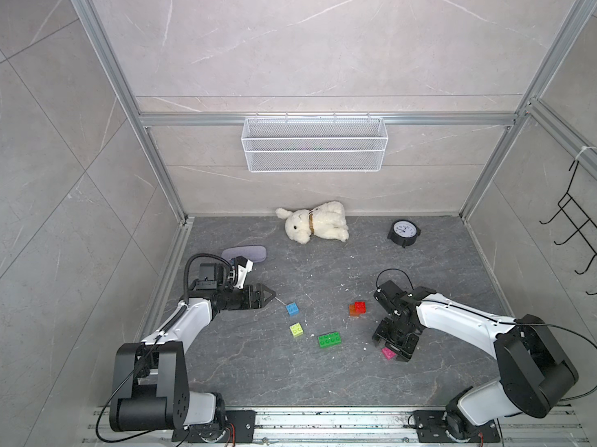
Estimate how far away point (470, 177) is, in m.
1.126
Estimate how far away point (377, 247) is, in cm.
112.6
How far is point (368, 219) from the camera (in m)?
1.218
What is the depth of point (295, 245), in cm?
112.7
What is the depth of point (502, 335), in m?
0.468
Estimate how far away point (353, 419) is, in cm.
76.9
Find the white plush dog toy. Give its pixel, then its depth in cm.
(327, 219), 107.7 cm
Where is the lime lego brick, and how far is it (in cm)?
(296, 329), 90.1 cm
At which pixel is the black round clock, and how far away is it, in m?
(403, 233), 1.136 m
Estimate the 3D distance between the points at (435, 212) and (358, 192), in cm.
35.4
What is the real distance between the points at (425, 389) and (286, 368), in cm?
38.7
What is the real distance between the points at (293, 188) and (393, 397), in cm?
78.4
